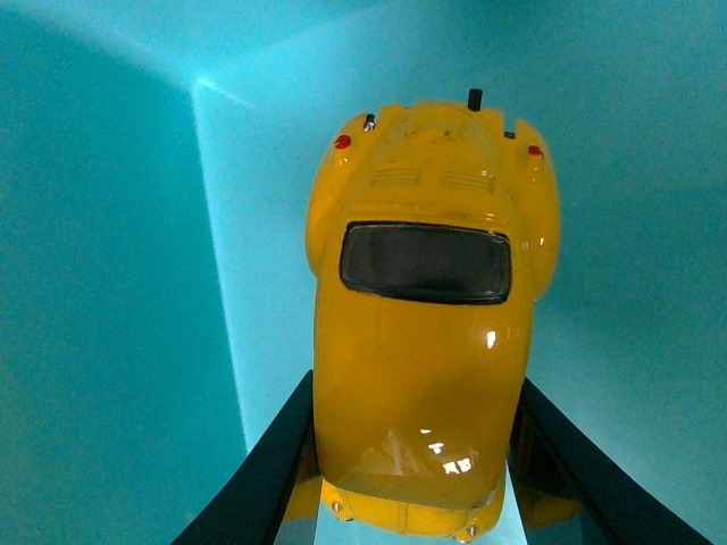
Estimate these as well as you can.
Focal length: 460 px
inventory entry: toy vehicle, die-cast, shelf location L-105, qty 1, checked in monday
distance camera the yellow beetle toy at (419, 342)
Give it in mm.

Depth: 71 millimeters.

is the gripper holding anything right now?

yes, it's holding a yellow toy car between its black fingers.

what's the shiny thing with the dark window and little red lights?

a toy beetle car

Work out how far the spot at pixel (440, 333) is from the yellow beetle toy at (419, 342). Give it in mm.

Close to 3 millimeters.

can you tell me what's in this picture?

a yellow toy car is held between two black gripper fingers, with smooth turquoise surfaces behind it.

From where this photo was taken, how far away is the spot at pixel (606, 409), in mm?

The depth is 149 millimeters.

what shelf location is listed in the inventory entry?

L-105

Looking at this photo, is the spot at pixel (275, 186) farther from the camera than the spot at pixel (440, 333)?

yes

